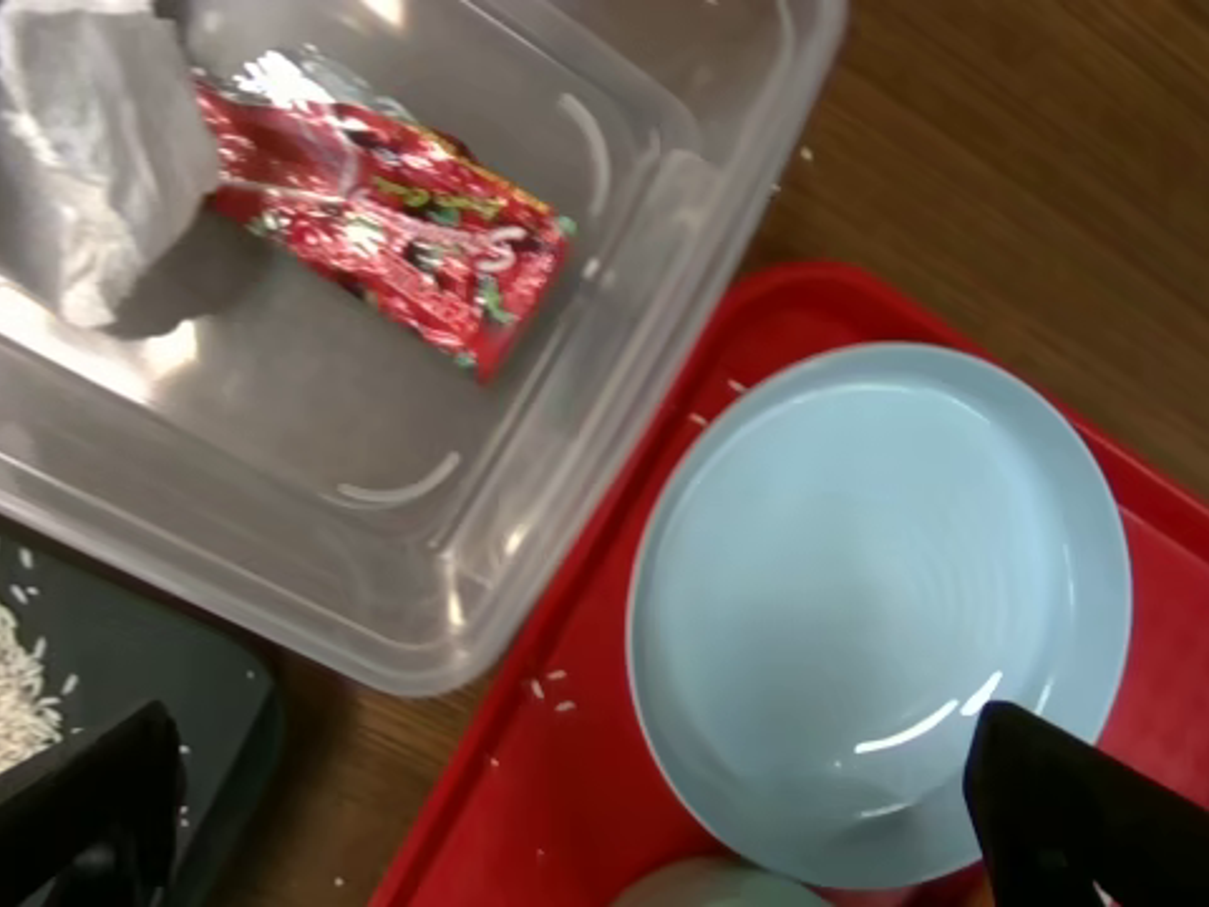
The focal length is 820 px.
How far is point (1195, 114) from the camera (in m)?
0.31
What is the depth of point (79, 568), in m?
0.25
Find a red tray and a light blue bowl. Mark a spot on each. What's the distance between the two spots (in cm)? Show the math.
Red tray: at (555, 820), depth ≈ 27.9 cm
Light blue bowl: at (885, 583), depth ≈ 29.5 cm
Difference across the image ≈ 14.2 cm
Depth difference = 29.5 − 27.9 = 1.6 cm
Distance = √(difference across the image² + depth difference²) = √(14.2² + 1.6²) = 14.3 cm
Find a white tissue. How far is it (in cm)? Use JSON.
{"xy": [112, 167], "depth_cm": 21.1}
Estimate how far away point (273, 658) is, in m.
0.26
